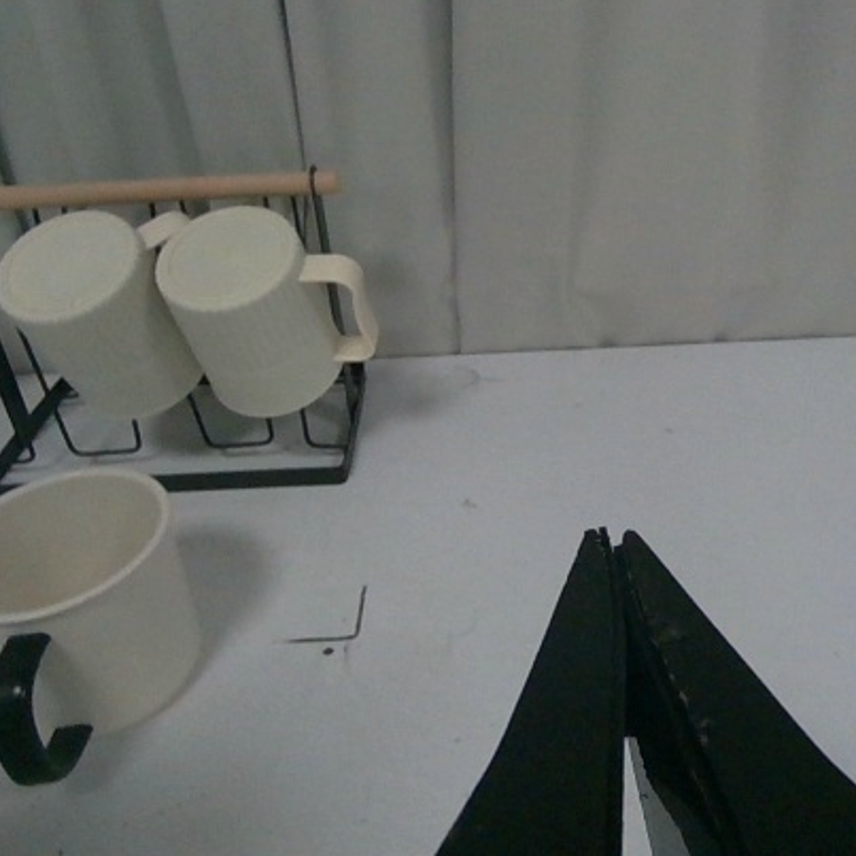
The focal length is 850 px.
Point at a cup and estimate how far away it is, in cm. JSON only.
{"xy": [128, 644], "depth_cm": 34.9}
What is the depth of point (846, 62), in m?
0.52
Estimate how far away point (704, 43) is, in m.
0.51
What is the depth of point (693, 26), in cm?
50.0
